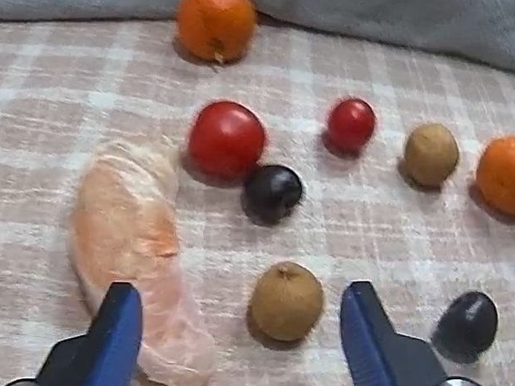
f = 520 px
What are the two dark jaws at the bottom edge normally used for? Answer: Gripping and picking up objects
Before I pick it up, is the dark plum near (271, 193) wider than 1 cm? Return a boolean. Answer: true
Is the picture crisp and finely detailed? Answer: No, it looks fairly soft and a little blurry.
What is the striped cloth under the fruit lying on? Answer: The cloth is checked, not striped; what's under it isn't visible.
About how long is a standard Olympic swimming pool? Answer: 50 metres
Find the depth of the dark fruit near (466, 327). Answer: around 16.7 cm
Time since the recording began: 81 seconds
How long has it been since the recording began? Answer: It has been 81 seconds since the recording began.
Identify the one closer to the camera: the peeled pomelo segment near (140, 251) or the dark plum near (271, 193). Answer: the peeled pomelo segment
